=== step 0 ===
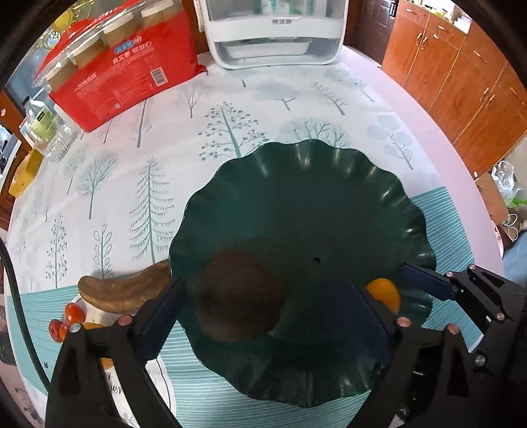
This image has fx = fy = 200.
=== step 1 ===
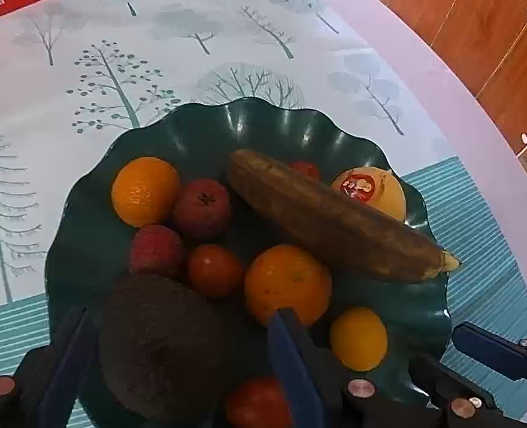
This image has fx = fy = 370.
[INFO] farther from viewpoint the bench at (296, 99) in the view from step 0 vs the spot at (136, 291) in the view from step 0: The bench at (296, 99) in the view from step 0
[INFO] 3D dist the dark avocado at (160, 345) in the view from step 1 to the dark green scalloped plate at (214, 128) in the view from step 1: 15.0cm
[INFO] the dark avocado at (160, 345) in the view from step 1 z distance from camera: 13.7cm
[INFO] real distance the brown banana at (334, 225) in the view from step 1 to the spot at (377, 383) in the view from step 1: 10.1cm
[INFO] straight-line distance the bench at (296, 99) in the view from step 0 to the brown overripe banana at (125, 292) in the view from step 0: 31.9cm
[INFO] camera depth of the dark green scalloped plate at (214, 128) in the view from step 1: 24.0cm
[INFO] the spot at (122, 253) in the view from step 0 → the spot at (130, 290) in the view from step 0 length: 6.7cm
